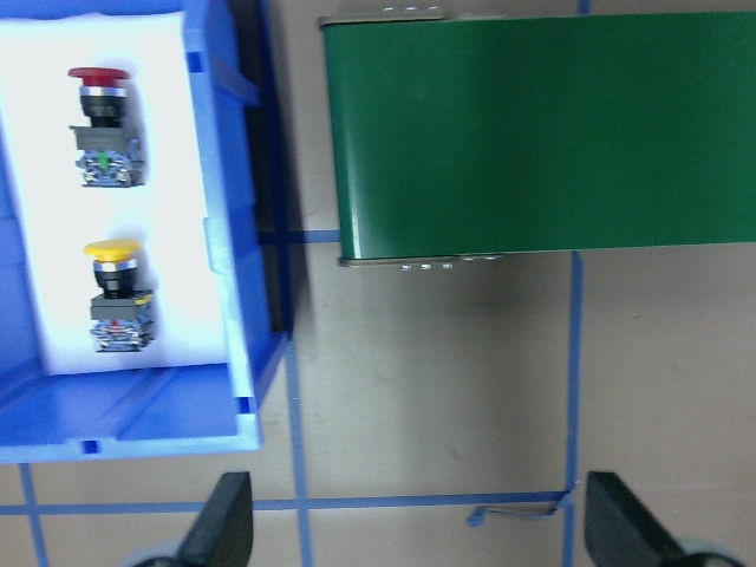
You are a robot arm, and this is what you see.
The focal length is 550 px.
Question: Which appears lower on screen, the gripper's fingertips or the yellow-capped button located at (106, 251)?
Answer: The gripper's fingertips.

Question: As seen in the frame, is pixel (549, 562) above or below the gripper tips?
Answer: Below.

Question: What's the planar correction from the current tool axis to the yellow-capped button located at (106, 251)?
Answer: Left 212mm, then up 57mm.

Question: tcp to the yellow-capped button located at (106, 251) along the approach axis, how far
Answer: 245mm.

